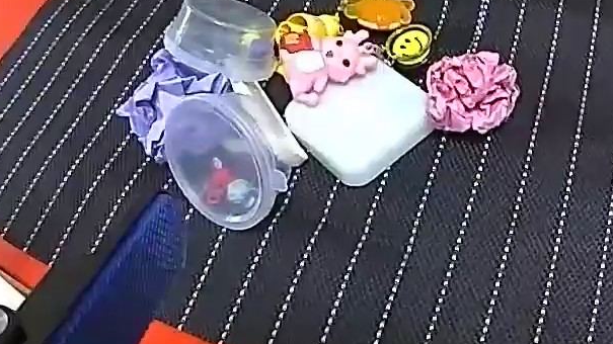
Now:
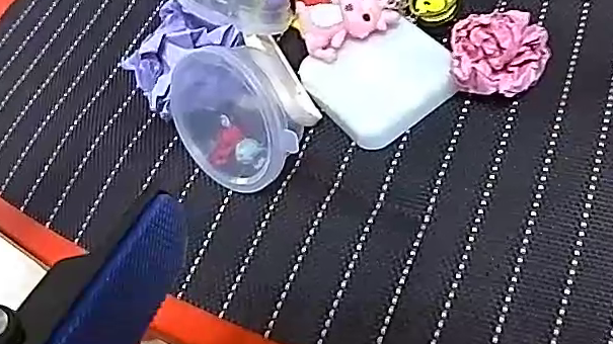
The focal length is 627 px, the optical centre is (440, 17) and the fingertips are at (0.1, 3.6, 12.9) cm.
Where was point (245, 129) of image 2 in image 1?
[236, 170]
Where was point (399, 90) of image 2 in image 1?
[379, 130]
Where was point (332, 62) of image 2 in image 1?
[315, 105]
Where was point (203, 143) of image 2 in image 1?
[196, 184]
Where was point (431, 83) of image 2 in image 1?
[408, 123]
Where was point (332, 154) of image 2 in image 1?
[319, 191]
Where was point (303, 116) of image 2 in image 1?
[290, 157]
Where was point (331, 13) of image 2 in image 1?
[313, 59]
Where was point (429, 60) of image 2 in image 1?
[406, 101]
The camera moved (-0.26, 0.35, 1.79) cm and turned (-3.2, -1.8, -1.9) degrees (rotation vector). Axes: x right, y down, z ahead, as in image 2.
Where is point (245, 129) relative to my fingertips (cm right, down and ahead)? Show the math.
Match in image 1: (236, 170)
Lens distortion: too large to triangulate
Estimated depth: about 23.1 cm
Right of the camera: about -7.5 cm
Down from the camera: about 4.3 cm
From the fingertips = (right, down, depth) - fingertips = (-7.5, 4.3, 23.1) - (0.1, 3.6, 12.9) = (-7.6, 0.7, 10.2) cm
Between the fingers? no
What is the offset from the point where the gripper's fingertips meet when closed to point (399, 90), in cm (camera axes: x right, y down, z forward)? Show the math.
Match in image 1: (379, 130)
Lens distortion: small
Corrected for the turn = (379, 130) rotated by (3.2, 1.8, 1.9) degrees = (396, 92)
Shift in x = 396 - 399 = -3 px, too small to triangulate
Estimated depth: about 26.0 cm
Right of the camera = (x - centre x) * depth / focal length = (399 - 440) * 26.0 / 627 = -1.7 cm
Down from the camera = (y - centre y) * depth / focal length = (90 - 17) * 26.0 / 627 = 3.0 cm
From the fingertips = (right, down, depth) - fingertips = (-1.7, 3.0, 26.0) - (0.1, 3.6, 12.9) = (-1.8, -0.6, 13.1) cm
Between the fingers? no
